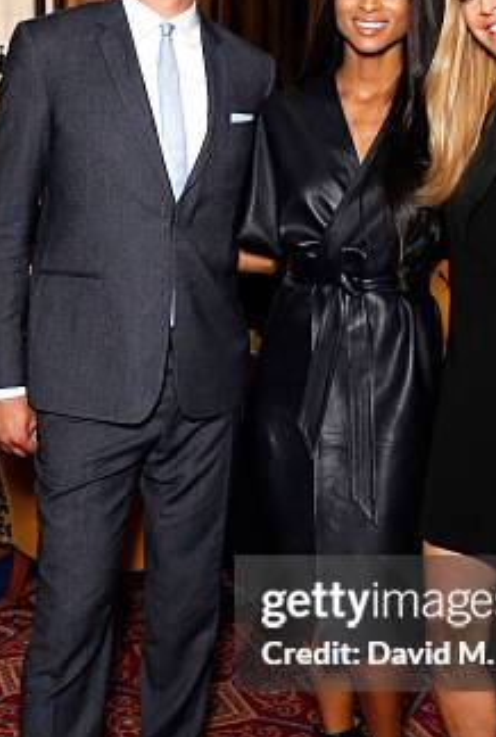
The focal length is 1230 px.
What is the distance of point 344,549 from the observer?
6.77 feet

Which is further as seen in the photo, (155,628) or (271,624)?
(271,624)

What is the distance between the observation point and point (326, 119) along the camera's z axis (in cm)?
203

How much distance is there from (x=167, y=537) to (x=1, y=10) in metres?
3.67

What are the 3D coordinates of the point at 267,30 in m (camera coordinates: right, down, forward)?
(0.09, -1.60, 5.87)

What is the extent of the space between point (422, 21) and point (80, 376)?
31.3 inches

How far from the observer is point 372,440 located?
2018 millimetres

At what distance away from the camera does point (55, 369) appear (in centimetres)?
187

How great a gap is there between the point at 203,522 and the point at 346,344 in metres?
0.39

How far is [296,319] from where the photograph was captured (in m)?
2.05

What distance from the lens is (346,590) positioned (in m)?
2.13

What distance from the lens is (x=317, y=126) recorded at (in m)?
2.03

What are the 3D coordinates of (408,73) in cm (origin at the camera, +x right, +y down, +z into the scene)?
(26, -48, 201)

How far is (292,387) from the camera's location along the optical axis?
81.0 inches

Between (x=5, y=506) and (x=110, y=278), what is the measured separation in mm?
2186

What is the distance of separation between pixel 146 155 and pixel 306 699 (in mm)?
1558

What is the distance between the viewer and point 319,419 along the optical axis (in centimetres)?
203

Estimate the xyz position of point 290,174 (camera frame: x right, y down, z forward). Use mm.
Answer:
(70, -319, 2032)

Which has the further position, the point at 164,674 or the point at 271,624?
the point at 271,624

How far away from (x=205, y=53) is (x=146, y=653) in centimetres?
103

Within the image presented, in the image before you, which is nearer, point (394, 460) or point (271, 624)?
point (394, 460)
